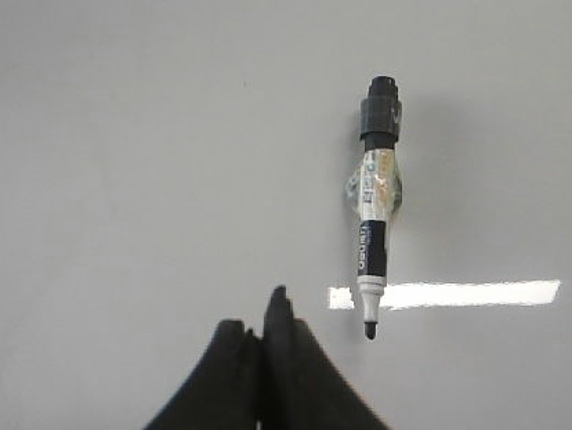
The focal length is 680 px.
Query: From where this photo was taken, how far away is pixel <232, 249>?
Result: 0.364 m.
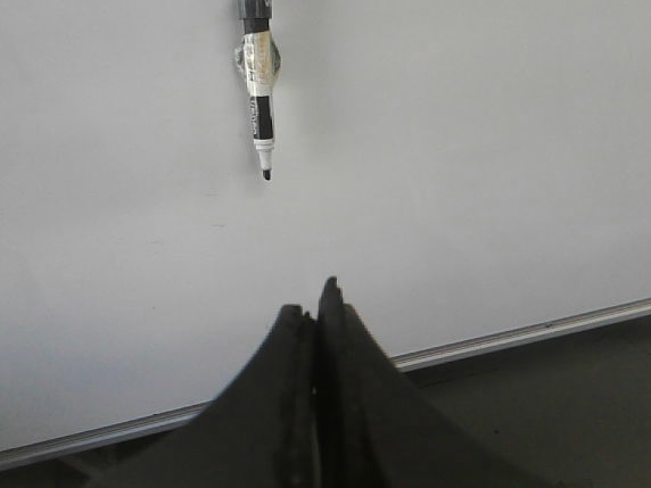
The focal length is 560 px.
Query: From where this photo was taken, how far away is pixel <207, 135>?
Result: 0.381 m.
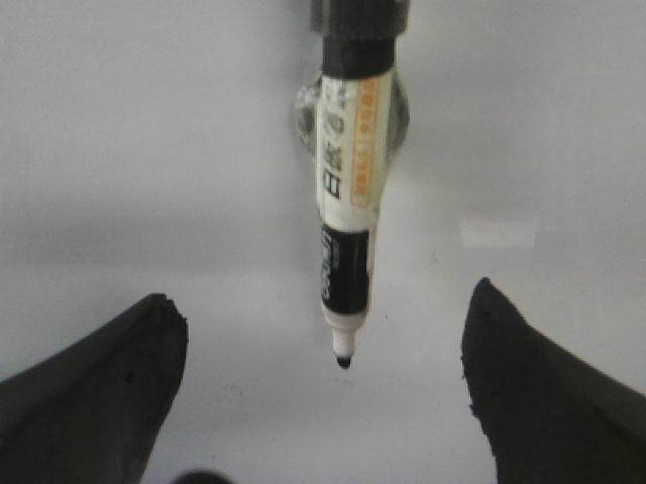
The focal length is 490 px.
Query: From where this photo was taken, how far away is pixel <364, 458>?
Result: 0.241 m.
